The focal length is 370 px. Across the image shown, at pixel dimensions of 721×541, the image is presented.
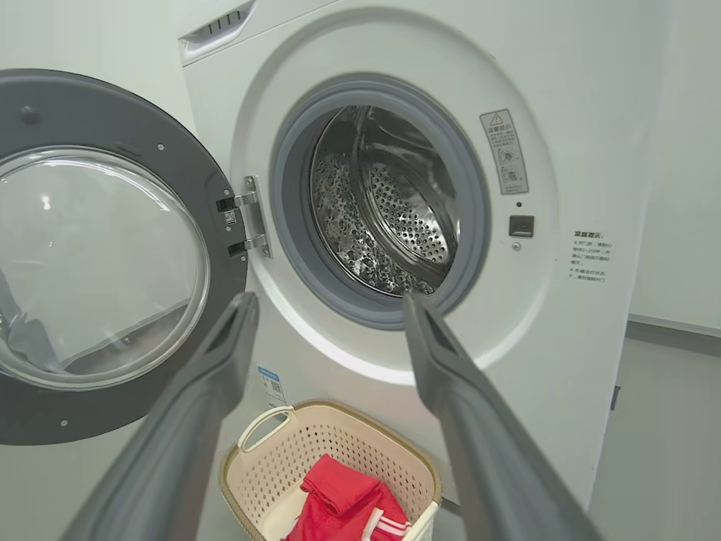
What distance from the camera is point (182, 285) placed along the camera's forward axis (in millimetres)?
477

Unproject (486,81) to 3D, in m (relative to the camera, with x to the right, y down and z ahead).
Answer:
(0.111, -0.168, 0.356)

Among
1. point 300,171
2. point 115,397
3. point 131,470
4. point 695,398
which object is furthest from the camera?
point 695,398

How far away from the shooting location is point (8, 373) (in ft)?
1.142

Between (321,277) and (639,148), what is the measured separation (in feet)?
1.311

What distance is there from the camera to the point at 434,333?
3.92 inches

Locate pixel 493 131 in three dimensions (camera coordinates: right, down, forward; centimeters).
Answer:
(12.2, -12.9, 37.1)

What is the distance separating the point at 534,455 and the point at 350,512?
1.746ft

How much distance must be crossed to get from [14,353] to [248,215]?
0.354 meters

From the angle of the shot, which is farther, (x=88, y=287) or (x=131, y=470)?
(x=88, y=287)

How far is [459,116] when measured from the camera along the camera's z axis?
0.382 meters

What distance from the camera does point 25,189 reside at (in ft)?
1.160

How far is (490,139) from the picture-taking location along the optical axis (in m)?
0.375

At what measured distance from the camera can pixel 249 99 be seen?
508 mm

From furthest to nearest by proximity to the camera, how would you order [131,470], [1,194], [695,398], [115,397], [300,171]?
1. [695,398]
2. [300,171]
3. [115,397]
4. [1,194]
5. [131,470]

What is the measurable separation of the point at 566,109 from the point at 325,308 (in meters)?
0.385

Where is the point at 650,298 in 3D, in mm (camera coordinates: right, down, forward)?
(630, 64, 864)

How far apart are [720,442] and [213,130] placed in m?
0.987

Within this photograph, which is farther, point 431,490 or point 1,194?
point 431,490

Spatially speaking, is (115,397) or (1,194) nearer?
(1,194)

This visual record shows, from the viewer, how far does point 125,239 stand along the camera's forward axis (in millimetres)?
422

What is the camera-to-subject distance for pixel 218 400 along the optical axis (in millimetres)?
74

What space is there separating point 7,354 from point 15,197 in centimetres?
17.1
